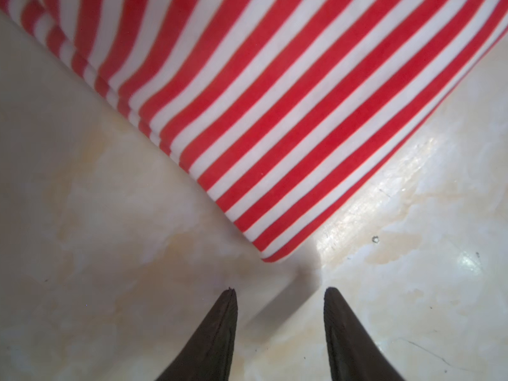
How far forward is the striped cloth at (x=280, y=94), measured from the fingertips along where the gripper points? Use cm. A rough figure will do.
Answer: 2 cm
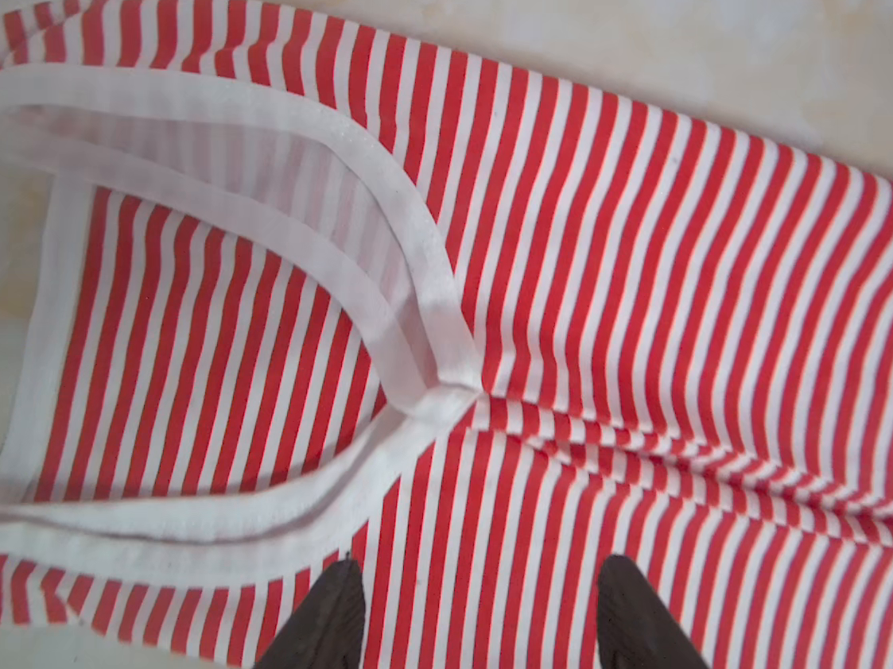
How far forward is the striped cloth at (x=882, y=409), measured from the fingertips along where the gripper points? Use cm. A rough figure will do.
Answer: 8 cm
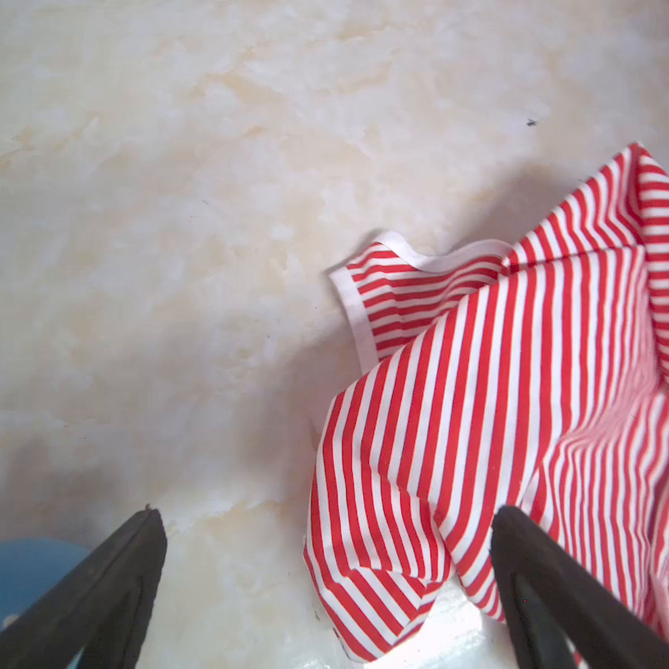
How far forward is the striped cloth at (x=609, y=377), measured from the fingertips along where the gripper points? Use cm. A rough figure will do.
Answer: 10 cm
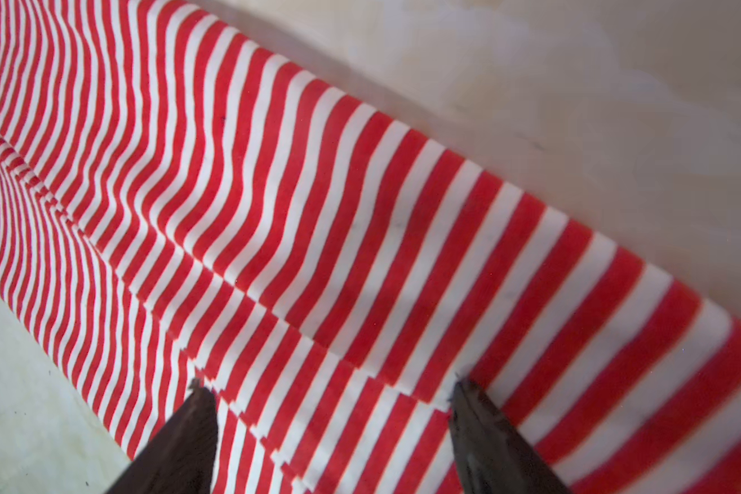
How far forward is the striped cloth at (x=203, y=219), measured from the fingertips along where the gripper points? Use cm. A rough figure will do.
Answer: 5 cm
